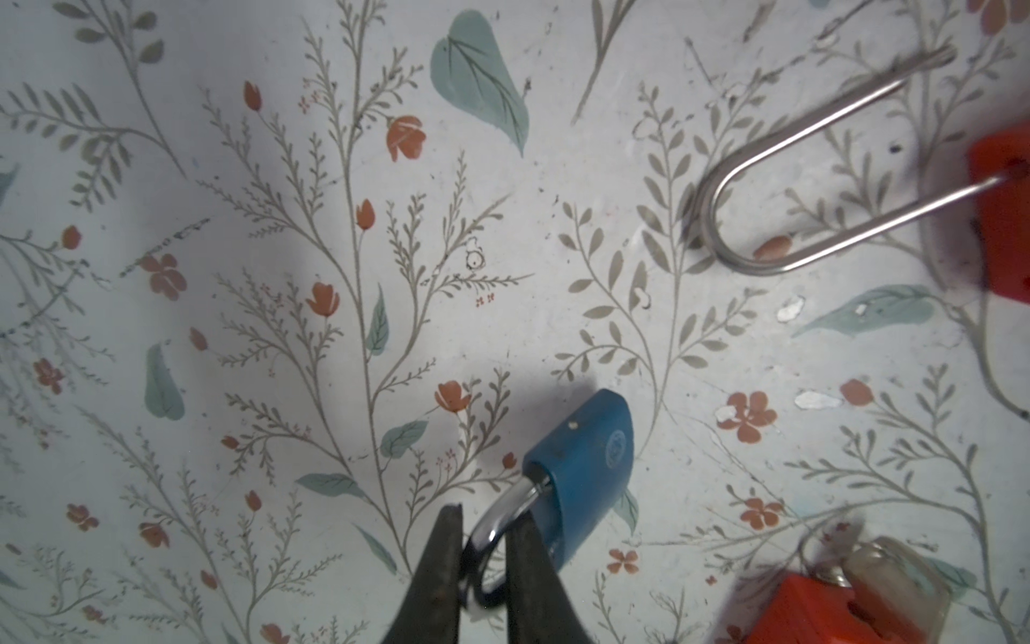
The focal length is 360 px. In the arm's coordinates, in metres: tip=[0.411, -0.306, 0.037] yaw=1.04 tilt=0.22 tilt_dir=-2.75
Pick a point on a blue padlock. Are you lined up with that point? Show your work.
Blue padlock: pixel (577, 468)
Spot straight below the gripper: (498, 438)
Error right in the image ≈ 0.023 m
Error up in the image ≈ 0.016 m, after correcting for the viewing angle (in raw pixels, the point is below the landing spot)
Image right, in the arm's axes = (cos(yaw), sin(yaw)) = (cos(1.04), sin(1.04)) = (0.506, 0.862)
Image up, in the arm's axes = (-sin(yaw), cos(yaw)) = (-0.862, 0.506)
Move = error right × image right + error up × image up = 0.023 × (0.506, 0.862) + 0.016 × (-0.862, 0.506) = (-0.002, 0.028) m
New position = tip + move = (0.411, -0.306) + (-0.002, 0.028) = (0.409, -0.278) m
Length of the move = √((-0.002)² + 0.028²) = 0.028 m
Lined up (within 0.02 m)? 0.028 ≥ 0.02, so no
